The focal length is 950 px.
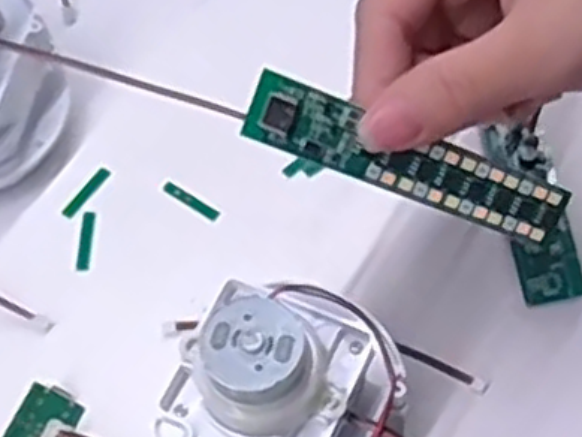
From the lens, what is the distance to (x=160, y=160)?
0.347 meters

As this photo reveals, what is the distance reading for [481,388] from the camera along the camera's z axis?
0.980 ft

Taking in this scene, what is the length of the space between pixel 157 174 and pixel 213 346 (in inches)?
5.25

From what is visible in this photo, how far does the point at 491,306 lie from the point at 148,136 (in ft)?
0.440

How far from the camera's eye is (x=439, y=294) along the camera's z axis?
313 millimetres

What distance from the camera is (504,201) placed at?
0.824ft

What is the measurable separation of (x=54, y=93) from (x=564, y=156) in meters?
0.180

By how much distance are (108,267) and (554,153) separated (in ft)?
0.525

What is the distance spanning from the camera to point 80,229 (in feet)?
1.106

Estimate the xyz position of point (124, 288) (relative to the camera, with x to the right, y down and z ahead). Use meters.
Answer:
(-0.054, 0.024, 0.326)

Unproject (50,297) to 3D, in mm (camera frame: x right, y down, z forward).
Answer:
(-77, 26, 325)

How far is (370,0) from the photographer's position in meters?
0.245

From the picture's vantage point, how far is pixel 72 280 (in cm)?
32.8

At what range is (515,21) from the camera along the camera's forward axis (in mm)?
228

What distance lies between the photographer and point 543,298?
12.20 inches

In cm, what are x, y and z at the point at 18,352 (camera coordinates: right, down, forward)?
(-8.5, 4.3, 31.6)

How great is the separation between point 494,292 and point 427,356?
3.2cm
